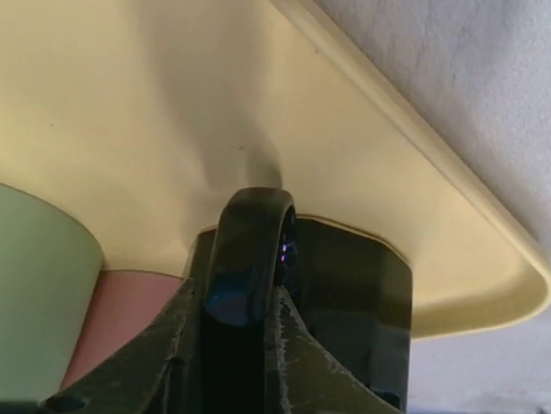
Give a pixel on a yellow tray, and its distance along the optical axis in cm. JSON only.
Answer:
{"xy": [104, 58], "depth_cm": 12.4}

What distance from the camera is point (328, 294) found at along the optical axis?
0.525 ft

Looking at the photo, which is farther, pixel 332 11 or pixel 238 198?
pixel 238 198

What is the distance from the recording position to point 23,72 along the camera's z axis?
0.132 m

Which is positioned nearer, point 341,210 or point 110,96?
point 110,96

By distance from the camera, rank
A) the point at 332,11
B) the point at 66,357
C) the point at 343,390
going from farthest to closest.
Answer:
the point at 66,357
the point at 332,11
the point at 343,390

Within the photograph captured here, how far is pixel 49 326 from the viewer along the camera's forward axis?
0.182 m

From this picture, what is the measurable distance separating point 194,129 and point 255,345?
6.7 centimetres

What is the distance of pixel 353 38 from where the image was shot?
113 mm

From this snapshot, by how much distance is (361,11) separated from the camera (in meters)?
0.108

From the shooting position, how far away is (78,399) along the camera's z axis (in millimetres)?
71

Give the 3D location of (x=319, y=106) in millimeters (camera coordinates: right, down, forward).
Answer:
(10, -24, 129)

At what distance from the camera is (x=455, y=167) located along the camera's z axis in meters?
0.136

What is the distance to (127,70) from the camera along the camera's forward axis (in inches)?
4.99

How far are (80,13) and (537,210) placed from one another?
132mm

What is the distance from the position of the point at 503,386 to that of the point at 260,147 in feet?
0.768

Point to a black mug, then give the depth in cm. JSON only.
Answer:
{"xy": [348, 285], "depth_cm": 16.3}

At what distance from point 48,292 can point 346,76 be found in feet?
0.413

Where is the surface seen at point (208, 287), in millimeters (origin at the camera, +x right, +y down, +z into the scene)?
(-15, 17, 119)
